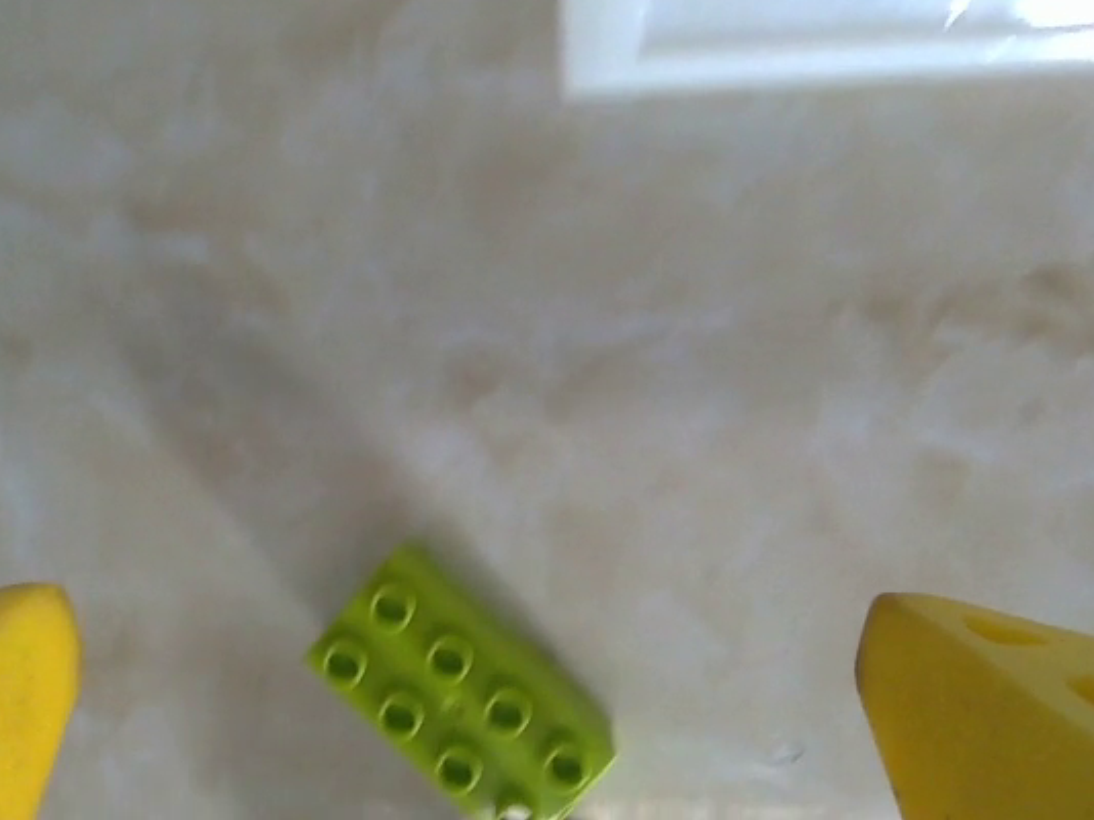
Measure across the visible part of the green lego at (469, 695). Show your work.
Physical size ≈ 3.6 cm
Endpoints: (410, 760), (523, 638)
Size in pixels = √((523 − 410)² + (760 − 638)²) = 166 px
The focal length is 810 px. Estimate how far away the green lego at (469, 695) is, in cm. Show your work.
Depth = focal length × physical size / size in pixels = 810 × 3.6 / 166 = 17.6 cm
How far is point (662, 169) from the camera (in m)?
0.192
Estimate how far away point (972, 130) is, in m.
0.183
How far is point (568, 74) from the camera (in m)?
0.164
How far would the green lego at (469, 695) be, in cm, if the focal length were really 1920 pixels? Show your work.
Depth = focal length × physical size / size in pixels = 1920 × 3.6 / 166 = 41.6 cm
